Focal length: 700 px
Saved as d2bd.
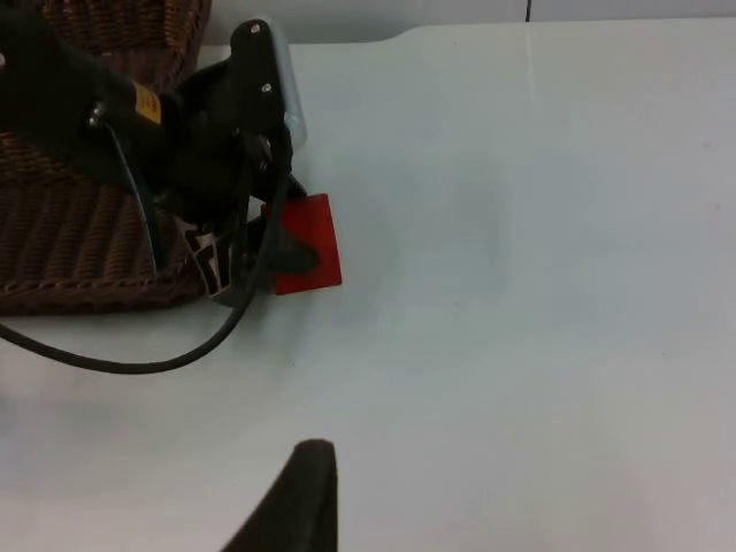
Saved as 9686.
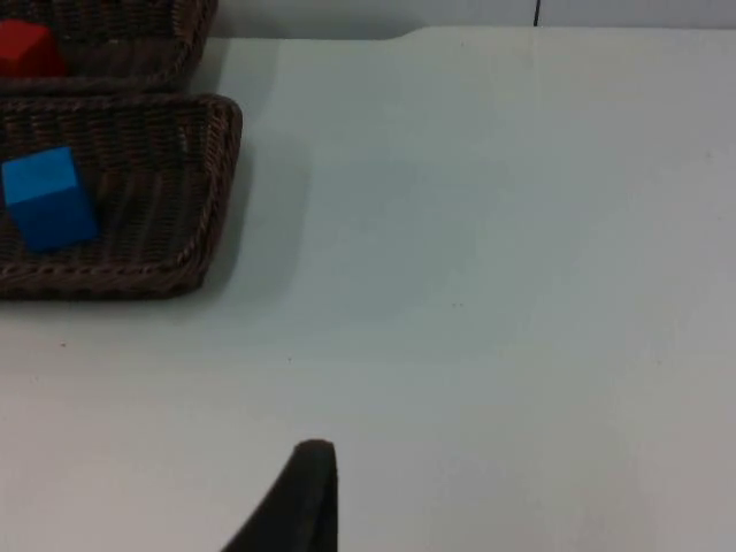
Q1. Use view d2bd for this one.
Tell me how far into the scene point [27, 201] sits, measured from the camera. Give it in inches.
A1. 22.6 inches

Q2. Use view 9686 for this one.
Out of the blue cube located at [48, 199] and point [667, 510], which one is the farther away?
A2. The blue cube located at [48, 199]

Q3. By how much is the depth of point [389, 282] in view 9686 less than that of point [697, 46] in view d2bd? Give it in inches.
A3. 6.3 inches

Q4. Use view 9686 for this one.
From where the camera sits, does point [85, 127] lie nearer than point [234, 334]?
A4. No

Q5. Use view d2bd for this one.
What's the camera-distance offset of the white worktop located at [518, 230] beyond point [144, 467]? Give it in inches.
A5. 4.0 inches

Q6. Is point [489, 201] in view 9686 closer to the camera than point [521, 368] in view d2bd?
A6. No

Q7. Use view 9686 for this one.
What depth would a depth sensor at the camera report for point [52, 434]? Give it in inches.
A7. 17.5 inches

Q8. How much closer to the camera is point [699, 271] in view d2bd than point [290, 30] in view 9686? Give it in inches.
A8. 10.1 inches

